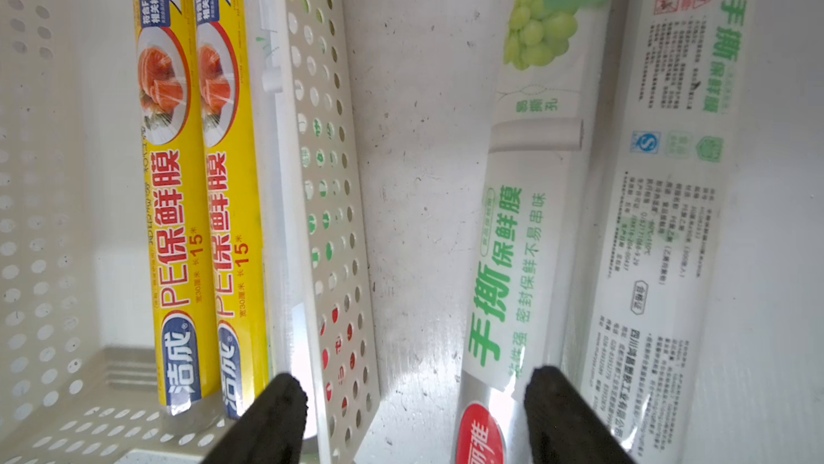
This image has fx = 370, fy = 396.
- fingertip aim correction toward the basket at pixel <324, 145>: left: 4.1 cm, up: 2.1 cm
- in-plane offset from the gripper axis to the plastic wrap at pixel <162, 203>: left: 15.4 cm, down: 2.6 cm
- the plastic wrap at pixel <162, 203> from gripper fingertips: 21.1 cm
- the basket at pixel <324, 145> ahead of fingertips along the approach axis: 11.3 cm
